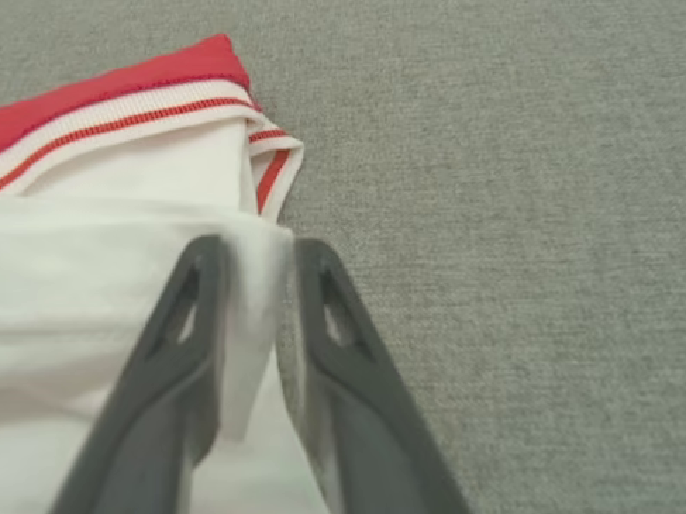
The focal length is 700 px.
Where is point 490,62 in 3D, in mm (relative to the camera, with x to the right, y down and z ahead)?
(43, -58, 212)

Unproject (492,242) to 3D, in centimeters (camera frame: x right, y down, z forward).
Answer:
(3.3, -0.3, 16.5)

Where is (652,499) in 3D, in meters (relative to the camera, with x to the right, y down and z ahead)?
(0.051, 0.040, 0.129)

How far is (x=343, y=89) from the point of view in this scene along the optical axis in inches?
8.14

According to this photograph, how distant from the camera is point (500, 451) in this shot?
134 mm

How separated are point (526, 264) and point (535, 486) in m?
0.050

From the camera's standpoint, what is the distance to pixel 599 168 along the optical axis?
0.588ft

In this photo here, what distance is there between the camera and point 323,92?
0.206 metres

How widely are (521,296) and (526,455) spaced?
1.39 inches

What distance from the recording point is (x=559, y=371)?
144 millimetres

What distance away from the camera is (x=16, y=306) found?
0.109m

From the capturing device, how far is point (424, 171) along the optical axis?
0.593 ft

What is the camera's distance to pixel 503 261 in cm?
16.1

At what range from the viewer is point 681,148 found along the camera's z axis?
7.22 inches

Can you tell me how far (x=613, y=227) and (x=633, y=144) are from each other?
0.030 meters
